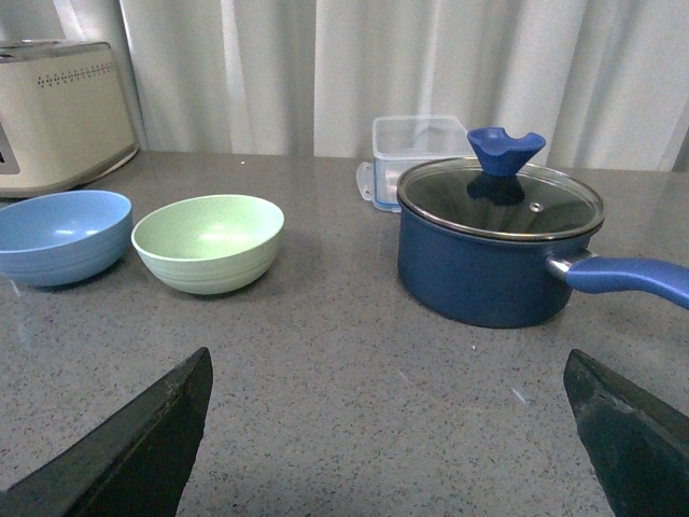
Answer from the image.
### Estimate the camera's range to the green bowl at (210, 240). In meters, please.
0.433 meters

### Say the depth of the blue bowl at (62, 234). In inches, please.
17.4 inches

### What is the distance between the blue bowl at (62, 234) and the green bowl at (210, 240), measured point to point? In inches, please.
6.2 inches

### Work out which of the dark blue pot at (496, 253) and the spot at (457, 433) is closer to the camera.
The spot at (457, 433)

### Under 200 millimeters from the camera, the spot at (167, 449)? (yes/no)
Yes

